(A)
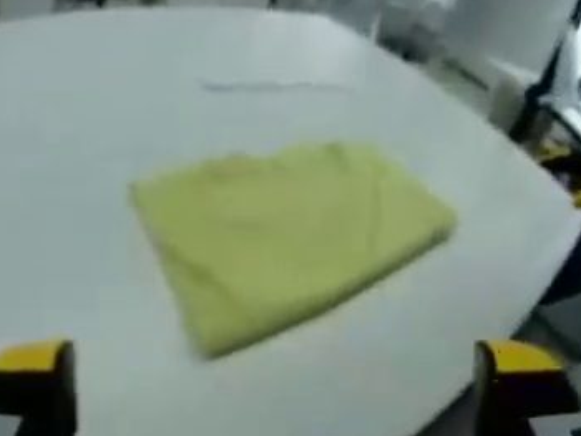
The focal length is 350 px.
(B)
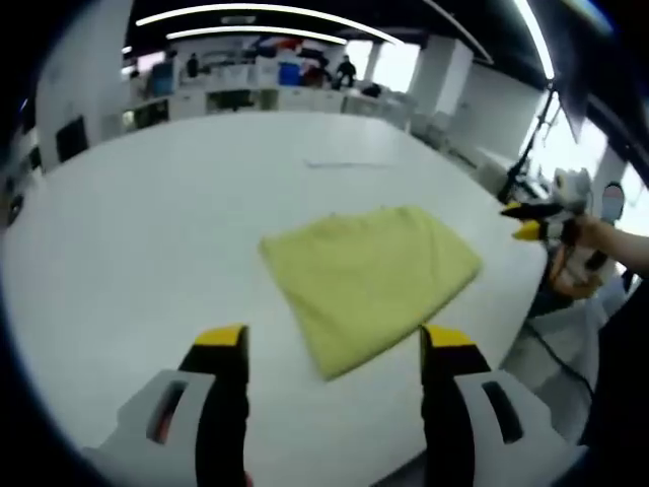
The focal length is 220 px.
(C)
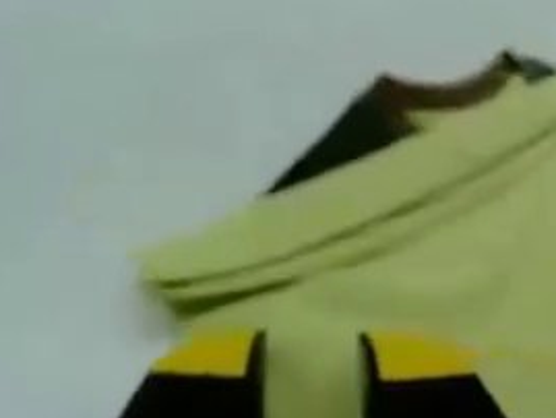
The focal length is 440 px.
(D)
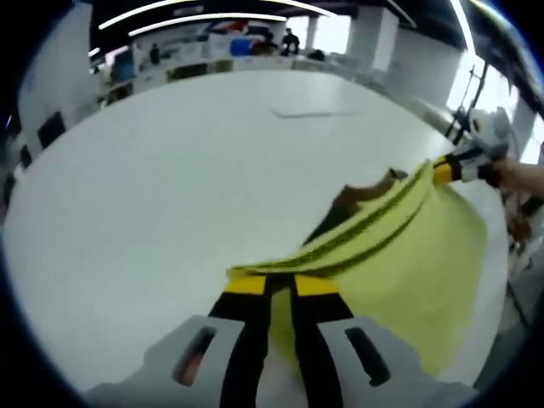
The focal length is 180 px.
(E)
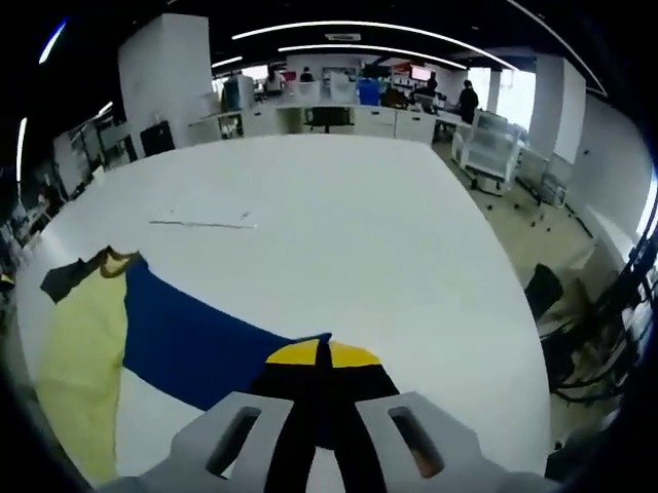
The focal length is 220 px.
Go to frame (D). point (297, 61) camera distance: 213.5 cm
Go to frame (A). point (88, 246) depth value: 29.9 cm
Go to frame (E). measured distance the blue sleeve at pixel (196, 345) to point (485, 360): 32.7 cm
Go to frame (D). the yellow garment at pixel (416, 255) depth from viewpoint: 13.2 cm
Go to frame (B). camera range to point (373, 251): 33.6 cm
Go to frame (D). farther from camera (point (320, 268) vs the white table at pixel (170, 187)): the white table at pixel (170, 187)
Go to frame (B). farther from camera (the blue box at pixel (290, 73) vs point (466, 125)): point (466, 125)
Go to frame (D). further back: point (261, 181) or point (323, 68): point (323, 68)
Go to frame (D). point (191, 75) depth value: 205.1 cm
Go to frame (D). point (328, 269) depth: 12.0 cm
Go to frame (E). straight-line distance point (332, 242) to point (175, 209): 37.8 cm
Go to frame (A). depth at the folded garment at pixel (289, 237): 36.9 cm
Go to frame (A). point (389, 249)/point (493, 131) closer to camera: point (389, 249)
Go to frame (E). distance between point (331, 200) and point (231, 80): 228.1 cm
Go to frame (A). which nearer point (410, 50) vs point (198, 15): point (198, 15)
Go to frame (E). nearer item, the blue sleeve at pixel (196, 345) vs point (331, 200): the blue sleeve at pixel (196, 345)
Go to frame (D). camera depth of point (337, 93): 53.1 cm
